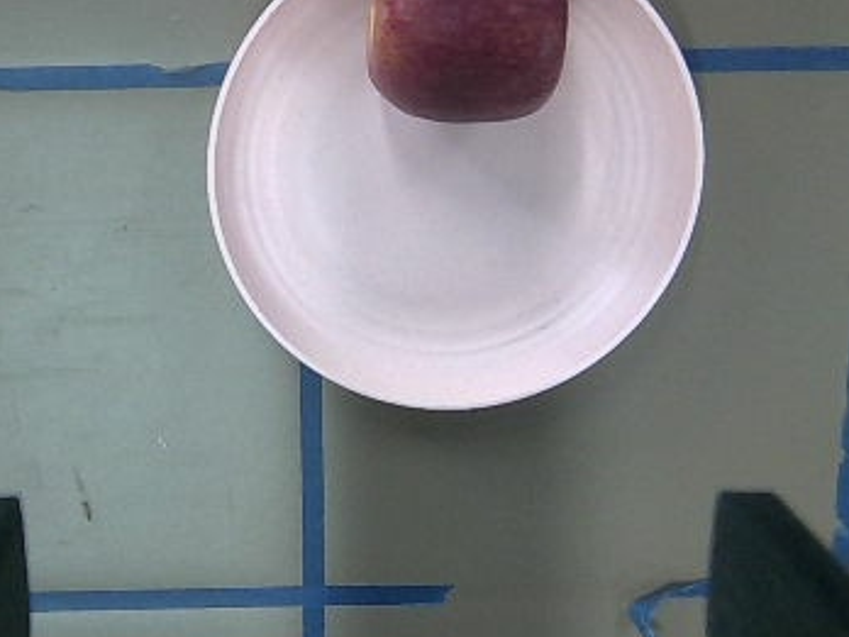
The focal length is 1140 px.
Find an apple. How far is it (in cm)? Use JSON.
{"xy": [467, 42], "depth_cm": 38.9}
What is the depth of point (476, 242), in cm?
47.9
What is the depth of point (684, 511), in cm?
51.1
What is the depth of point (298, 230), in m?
0.475
